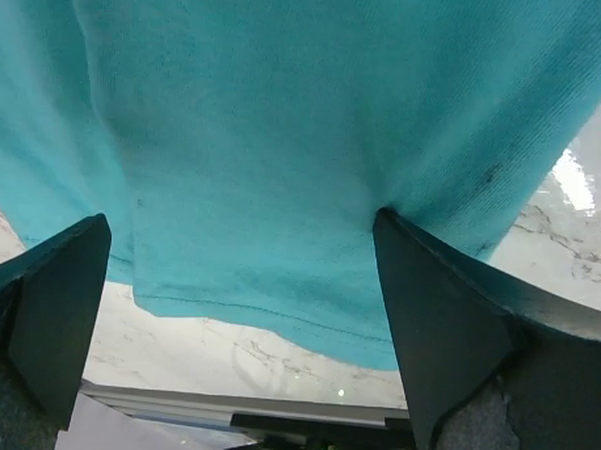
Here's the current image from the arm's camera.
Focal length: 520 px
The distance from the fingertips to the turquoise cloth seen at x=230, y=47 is 57 millimeters.
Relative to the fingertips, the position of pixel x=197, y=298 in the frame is lower.
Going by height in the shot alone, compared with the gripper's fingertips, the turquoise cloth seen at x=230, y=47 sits higher.
